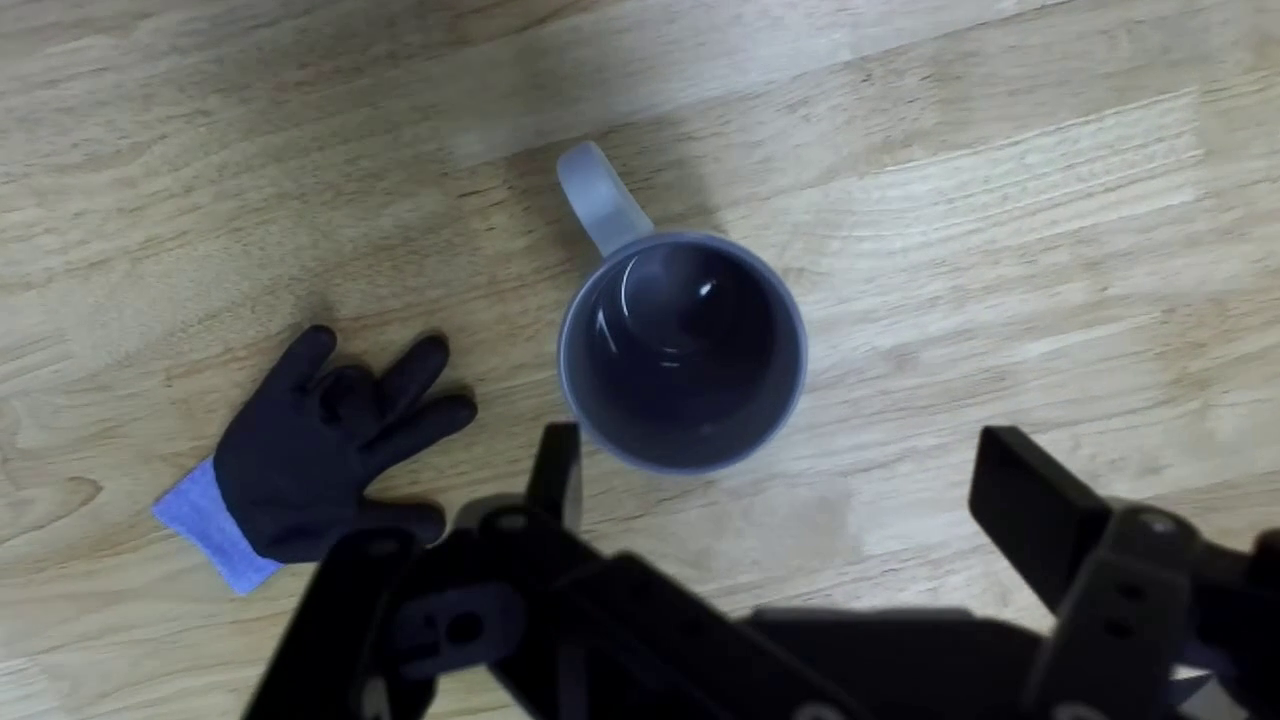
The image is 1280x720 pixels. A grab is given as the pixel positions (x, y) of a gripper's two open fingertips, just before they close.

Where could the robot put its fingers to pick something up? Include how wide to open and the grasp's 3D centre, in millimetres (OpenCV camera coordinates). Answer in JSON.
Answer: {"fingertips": [[591, 422], [816, 343]], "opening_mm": 90, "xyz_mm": [21, 7, 277]}

